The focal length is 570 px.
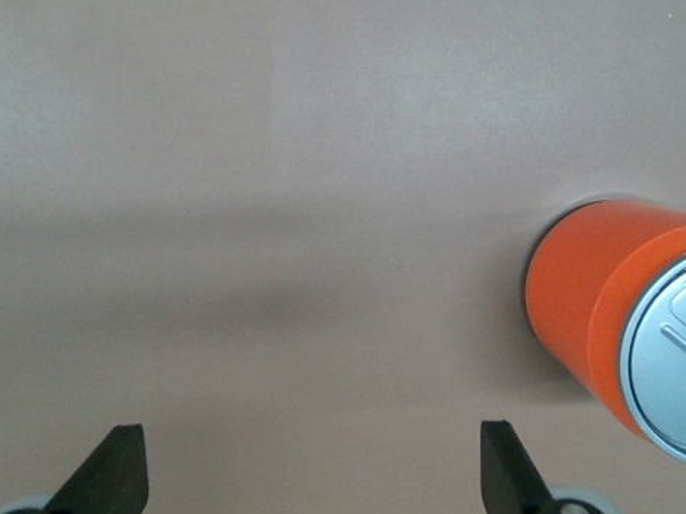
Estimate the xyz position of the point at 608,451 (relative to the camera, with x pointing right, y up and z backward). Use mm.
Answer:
(288, -210, -619)

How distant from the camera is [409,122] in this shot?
555 millimetres

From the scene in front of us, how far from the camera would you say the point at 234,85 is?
553 mm

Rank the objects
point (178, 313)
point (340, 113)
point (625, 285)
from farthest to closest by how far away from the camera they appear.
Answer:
point (178, 313) > point (340, 113) > point (625, 285)

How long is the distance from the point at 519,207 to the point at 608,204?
83 mm

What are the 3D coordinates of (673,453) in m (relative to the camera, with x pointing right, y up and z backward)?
(0.233, -0.138, -0.402)

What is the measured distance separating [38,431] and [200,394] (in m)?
0.185

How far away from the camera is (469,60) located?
54.1 centimetres

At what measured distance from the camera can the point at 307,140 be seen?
561 millimetres

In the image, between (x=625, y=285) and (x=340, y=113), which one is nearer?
(x=625, y=285)

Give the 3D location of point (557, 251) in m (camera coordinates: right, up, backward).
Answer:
(0.197, 0.005, -0.519)

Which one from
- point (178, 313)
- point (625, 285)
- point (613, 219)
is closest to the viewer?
point (625, 285)

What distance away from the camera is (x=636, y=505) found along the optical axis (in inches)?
24.85

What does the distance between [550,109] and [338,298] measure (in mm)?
285

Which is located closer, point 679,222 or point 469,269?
point 679,222

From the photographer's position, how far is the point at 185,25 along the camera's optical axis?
1.779 ft

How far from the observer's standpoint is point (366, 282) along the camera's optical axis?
1.933 feet

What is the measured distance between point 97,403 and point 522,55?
0.570 m

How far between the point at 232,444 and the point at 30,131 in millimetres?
388

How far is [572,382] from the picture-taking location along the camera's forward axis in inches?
23.81

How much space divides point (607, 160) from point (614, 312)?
21.7cm

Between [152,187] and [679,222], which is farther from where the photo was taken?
[152,187]

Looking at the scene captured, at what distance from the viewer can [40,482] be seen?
25.42 inches
